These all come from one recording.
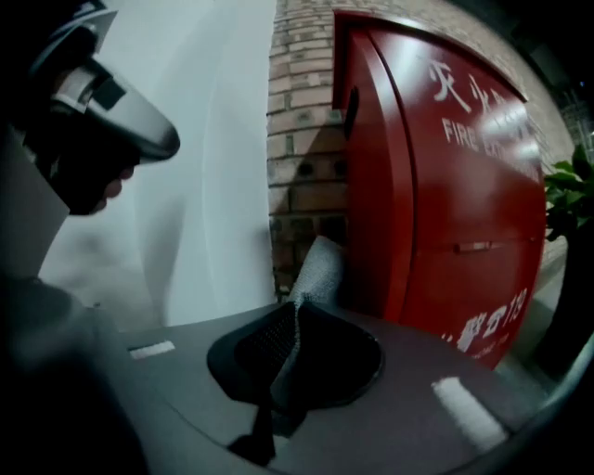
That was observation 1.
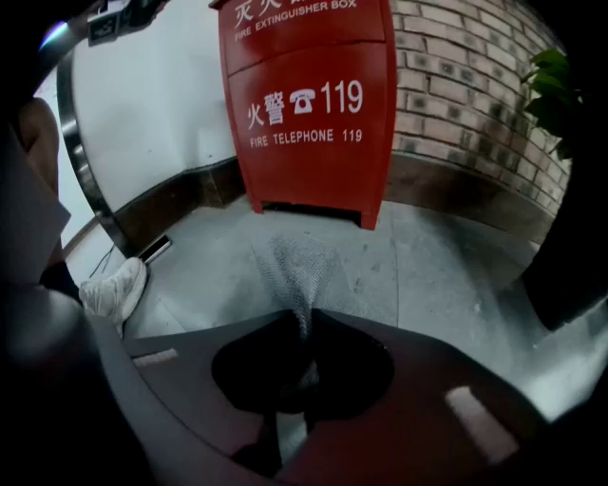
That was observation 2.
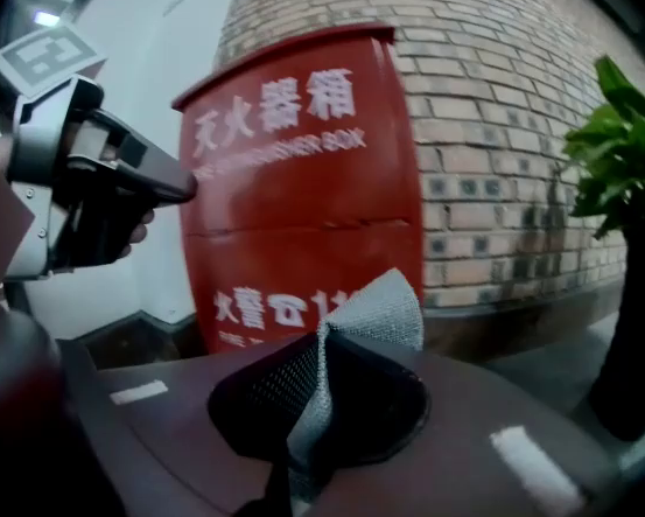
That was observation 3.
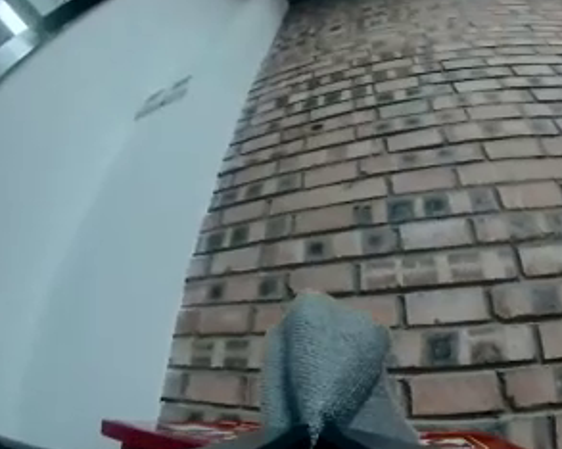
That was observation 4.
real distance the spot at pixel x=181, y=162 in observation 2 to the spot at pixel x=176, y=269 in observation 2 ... 43 cm
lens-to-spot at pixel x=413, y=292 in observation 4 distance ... 38 cm
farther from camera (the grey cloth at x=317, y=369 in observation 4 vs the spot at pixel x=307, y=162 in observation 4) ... The spot at pixel x=307, y=162 in observation 4
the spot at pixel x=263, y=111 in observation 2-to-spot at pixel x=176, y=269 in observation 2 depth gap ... 4 cm
